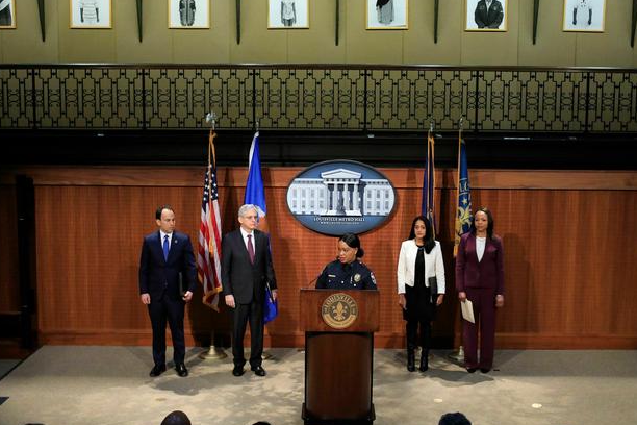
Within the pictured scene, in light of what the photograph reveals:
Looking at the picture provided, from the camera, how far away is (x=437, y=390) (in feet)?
22.2

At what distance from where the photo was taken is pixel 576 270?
8011mm

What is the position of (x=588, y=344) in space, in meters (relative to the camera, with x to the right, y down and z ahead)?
(2.84, 1.38, 8.05)

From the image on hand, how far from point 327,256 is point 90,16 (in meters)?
5.17

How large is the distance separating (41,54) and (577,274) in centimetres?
756

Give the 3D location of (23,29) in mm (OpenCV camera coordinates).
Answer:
(-4040, -2501, 10640)

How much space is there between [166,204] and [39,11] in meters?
4.22

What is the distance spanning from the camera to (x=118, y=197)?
318 inches

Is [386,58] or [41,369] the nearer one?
[41,369]

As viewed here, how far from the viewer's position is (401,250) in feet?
23.6

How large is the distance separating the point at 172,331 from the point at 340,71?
4.81 metres

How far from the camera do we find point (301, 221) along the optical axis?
7981 mm

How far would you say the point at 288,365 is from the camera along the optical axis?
24.6ft

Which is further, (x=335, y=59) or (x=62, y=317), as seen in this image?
(x=335, y=59)

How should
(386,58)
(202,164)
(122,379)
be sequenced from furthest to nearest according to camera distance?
(386,58) > (202,164) > (122,379)

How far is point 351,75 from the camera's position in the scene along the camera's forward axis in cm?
1051

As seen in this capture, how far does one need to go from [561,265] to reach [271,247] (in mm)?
3035

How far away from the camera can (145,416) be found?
6.12 meters

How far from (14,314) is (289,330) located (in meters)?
2.89

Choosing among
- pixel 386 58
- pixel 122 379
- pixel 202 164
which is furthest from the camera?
pixel 386 58

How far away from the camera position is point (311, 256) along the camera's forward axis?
802 centimetres

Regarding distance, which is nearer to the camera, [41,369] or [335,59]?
[41,369]

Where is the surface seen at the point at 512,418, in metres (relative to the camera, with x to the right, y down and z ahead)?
(1.54, 1.63, 6.09)
